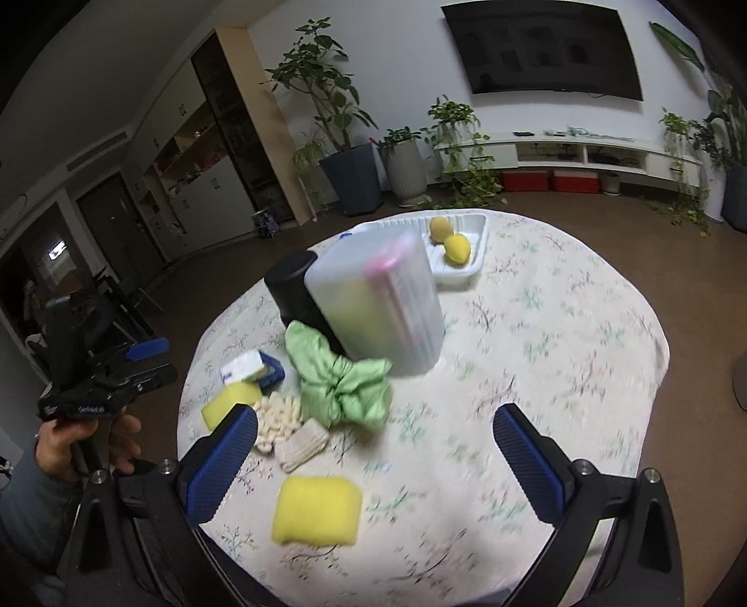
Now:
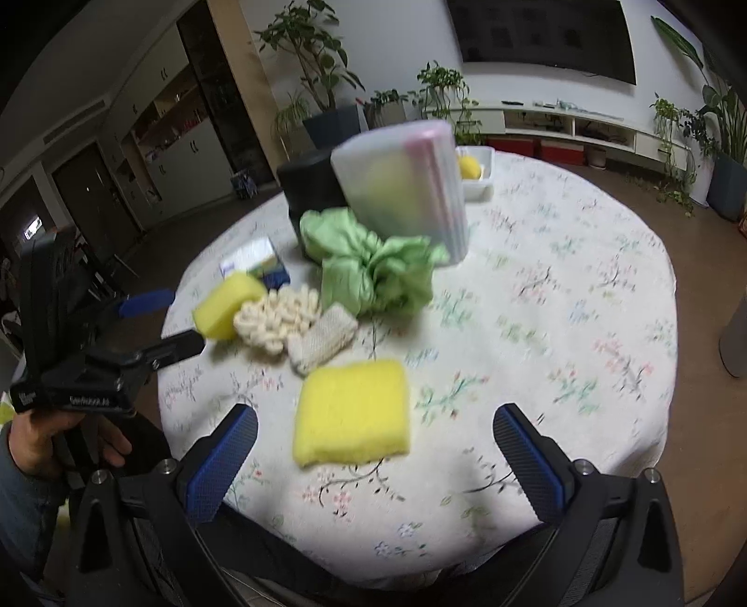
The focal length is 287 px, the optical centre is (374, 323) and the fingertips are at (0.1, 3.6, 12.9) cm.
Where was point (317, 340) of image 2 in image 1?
[296, 447]
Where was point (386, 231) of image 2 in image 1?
[357, 349]
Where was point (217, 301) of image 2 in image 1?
[219, 405]
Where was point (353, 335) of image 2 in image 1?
[325, 443]
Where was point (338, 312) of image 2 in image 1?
[313, 427]
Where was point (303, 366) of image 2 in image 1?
[286, 466]
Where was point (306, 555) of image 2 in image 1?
[279, 598]
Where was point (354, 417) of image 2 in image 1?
[314, 517]
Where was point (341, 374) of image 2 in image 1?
[308, 482]
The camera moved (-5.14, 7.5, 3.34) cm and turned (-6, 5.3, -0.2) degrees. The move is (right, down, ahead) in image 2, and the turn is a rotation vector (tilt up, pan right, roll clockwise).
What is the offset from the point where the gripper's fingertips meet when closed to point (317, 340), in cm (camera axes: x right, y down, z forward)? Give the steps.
Match in image 1: (296, 447)
Lens distortion: too large to triangulate
Estimated depth ≈ 20.5 cm
Right of the camera = (x - centre x) × depth / focal length = (317 - 374) × 20.5 / 287 = -4.1 cm
Down from the camera = (y - centre y) × depth / focal length = (340 - 323) × 20.5 / 287 = 1.2 cm
Offset = (right, down, depth) - fingertips = (-4.1, 1.2, 20.5) - (0.1, 3.6, 12.9) = (-4.2, -2.4, 7.6) cm
Between the fingers? no
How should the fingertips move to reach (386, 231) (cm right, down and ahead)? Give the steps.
Match in image 1: (357, 349)
Lens distortion: small
With the camera's turn undone = (357, 349) rotated by (6, -5.3, 0.2) degrees = (330, 319)
Shift in y = 319 - 231 = 88 px
Pixels from centre = 319 - 323 = -4 px
Depth = (focal length × move down - pixels from centre × move ahead) / shift = (287 × 7.5 - (-4) × 3.34) / 88 = (2152.5 - (-13.36)) / 88 = 2165.86 / 88 = 24.6 cm
Right of the camera ≈ 1.1 cm
Down from the camera ≈ -8.2 cm
Offset = (right, down, depth) - fingertips = (1.1, -8.2, 24.6) - (0.1, 3.6, 12.9) = (1.0, -11.8, 11.7) cm
Between the fingers? no
